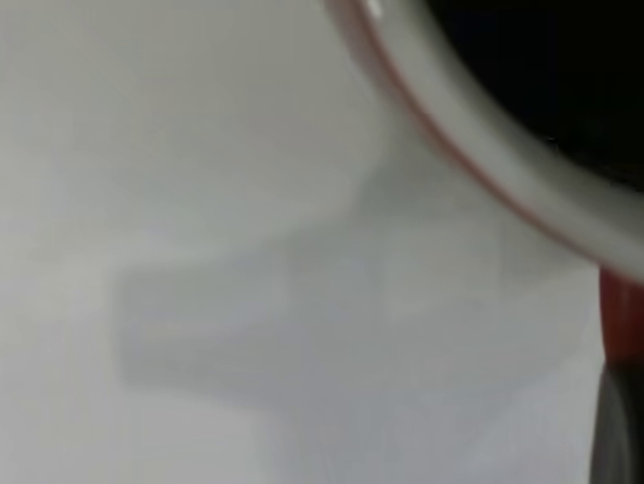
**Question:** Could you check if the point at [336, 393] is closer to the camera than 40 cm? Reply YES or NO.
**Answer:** YES.

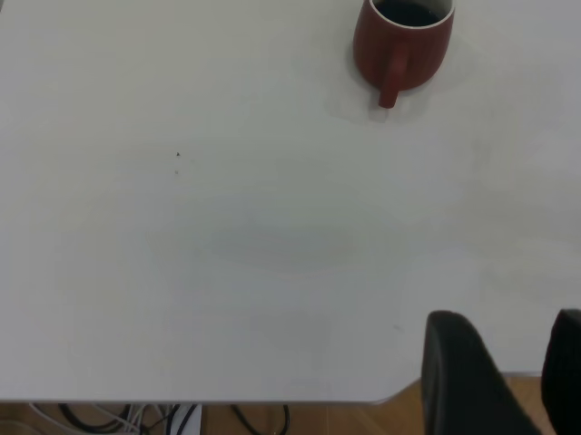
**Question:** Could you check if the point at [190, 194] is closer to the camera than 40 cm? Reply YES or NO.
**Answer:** NO.

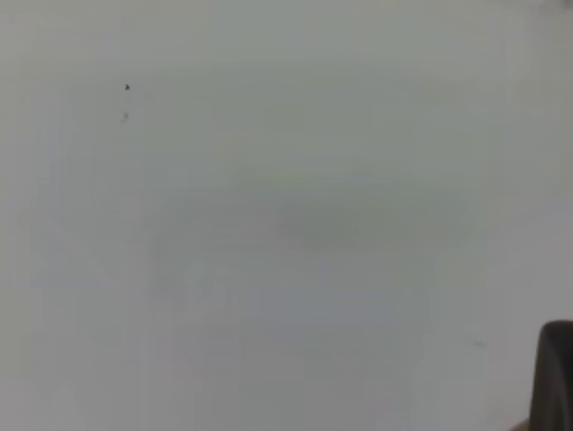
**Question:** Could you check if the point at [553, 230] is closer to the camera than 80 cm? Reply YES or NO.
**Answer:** YES.

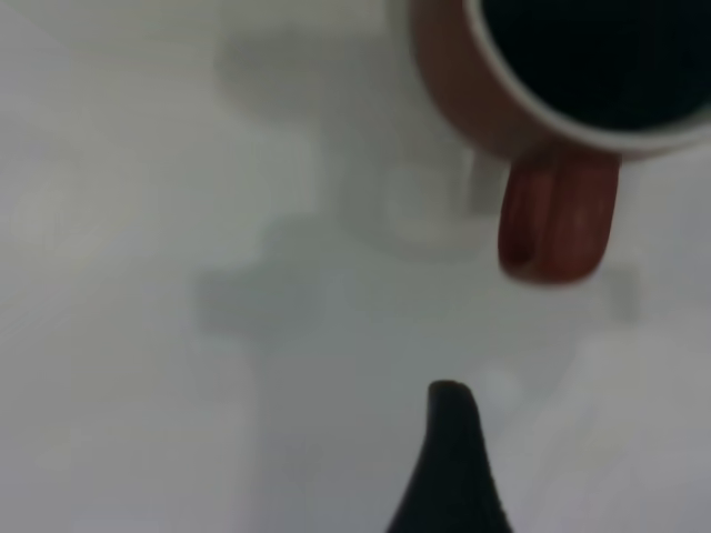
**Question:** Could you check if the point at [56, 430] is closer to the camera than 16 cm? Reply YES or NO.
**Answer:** NO.

